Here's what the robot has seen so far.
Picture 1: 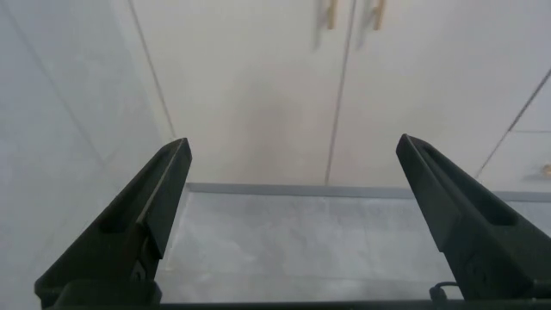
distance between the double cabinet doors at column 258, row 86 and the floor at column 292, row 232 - 42.4 cm
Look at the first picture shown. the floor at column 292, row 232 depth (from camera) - 78.5 cm
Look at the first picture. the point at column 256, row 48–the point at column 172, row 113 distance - 24.2 cm
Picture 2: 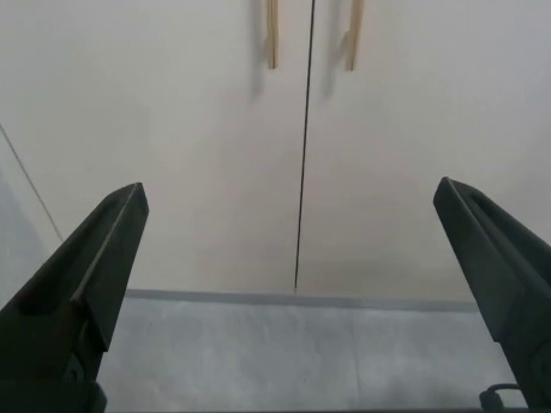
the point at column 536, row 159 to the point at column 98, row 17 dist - 50.6 cm
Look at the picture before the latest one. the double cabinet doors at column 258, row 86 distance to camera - 56.6 cm
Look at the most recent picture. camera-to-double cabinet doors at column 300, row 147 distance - 46.5 cm
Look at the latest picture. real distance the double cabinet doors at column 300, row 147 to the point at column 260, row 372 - 43.0 cm
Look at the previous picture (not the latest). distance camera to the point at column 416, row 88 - 55.3 cm
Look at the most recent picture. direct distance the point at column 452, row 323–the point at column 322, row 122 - 52.4 cm
